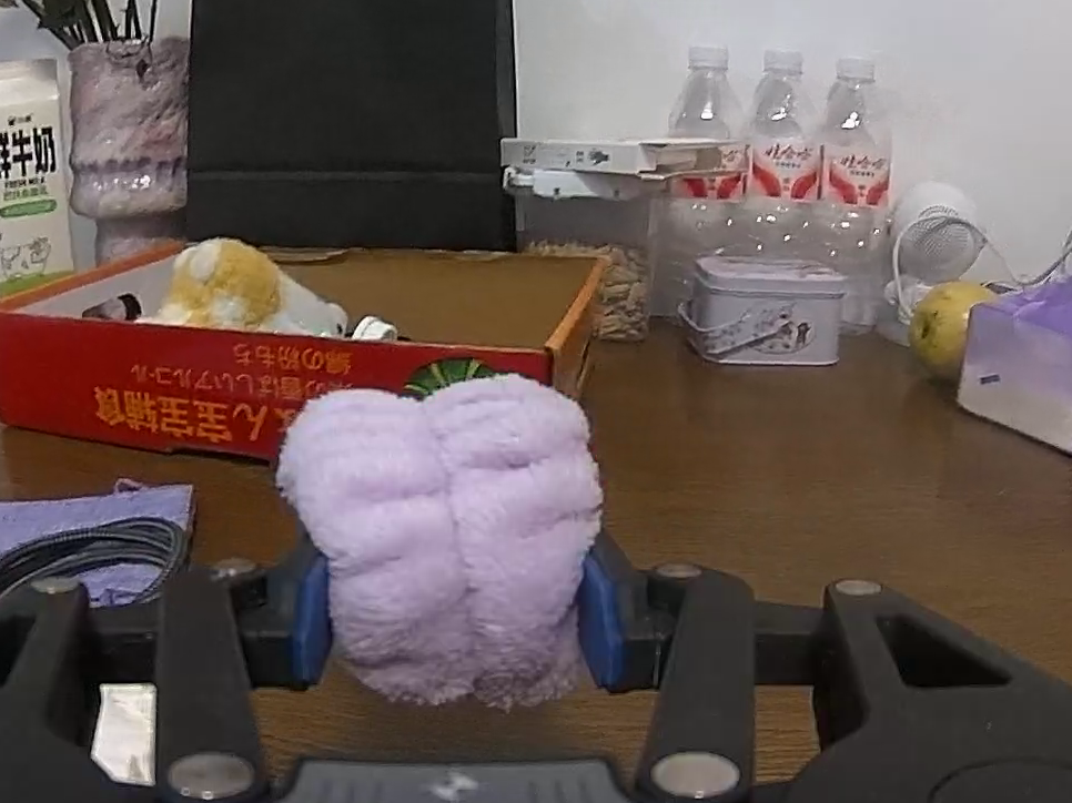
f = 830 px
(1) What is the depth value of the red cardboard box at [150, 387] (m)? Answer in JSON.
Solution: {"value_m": 0.394}
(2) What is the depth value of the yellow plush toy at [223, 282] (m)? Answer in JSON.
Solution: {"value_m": 0.422}
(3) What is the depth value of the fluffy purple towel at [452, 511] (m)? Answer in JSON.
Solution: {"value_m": 0.122}
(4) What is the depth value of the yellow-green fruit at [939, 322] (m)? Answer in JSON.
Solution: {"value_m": 0.481}
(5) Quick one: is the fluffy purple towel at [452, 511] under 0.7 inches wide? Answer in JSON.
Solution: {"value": false}
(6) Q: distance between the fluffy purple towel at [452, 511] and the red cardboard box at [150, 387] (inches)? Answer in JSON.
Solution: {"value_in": 12.3}
